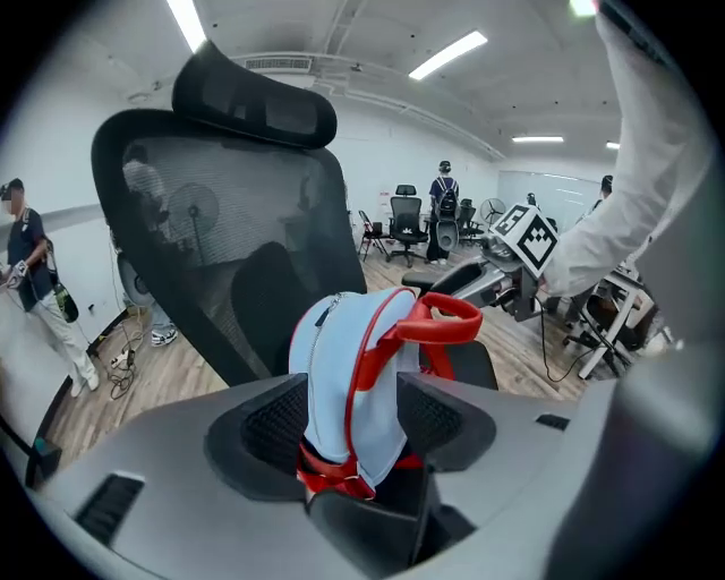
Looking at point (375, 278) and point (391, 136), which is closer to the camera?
point (375, 278)

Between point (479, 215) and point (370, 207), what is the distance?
12.234 ft

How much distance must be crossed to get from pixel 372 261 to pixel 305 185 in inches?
95.92

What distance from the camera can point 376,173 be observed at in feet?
9.882

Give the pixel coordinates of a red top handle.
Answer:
(448, 320)

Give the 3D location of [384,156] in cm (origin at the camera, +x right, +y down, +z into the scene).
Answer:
(49.0, -269.1, 290.2)

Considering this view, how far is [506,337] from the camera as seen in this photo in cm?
116.6

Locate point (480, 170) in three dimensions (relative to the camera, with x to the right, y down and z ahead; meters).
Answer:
(3.531, -3.535, 3.783)

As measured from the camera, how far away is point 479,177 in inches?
152.24

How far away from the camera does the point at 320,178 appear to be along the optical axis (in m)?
0.371

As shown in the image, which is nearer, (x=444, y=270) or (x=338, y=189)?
(x=338, y=189)

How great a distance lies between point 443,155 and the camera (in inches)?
128.36

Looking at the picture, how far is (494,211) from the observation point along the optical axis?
417.0 cm

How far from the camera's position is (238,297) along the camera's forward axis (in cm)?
22.0

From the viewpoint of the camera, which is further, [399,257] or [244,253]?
[399,257]

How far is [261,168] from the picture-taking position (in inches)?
9.57

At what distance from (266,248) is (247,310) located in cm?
10.8

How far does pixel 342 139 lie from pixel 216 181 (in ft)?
11.468
